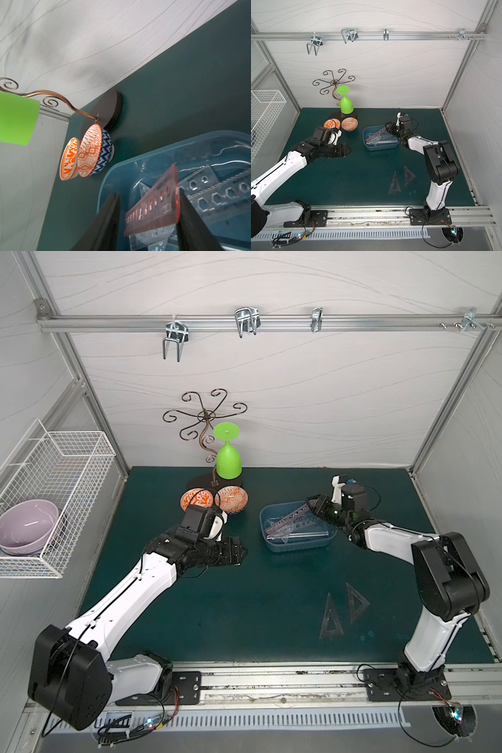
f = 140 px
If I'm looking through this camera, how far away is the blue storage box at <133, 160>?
The depth is 8.5 inches.

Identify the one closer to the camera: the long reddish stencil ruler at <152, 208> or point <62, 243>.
The long reddish stencil ruler at <152, 208>, by the look of it.

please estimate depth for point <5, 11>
I'd estimate 13.4 inches.

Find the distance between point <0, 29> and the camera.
Point <0, 29> sits about 15.0 inches away.

